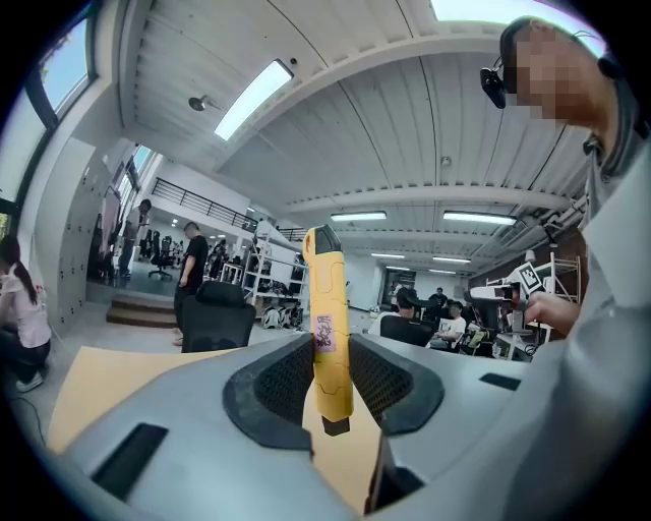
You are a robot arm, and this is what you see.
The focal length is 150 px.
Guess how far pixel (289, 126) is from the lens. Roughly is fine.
151 cm
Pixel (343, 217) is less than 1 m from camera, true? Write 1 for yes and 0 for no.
0
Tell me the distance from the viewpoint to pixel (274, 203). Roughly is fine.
359 cm
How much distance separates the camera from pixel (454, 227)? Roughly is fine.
303 cm
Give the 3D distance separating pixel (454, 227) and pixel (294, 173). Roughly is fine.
369 cm
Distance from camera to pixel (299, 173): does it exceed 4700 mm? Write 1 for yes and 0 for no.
0
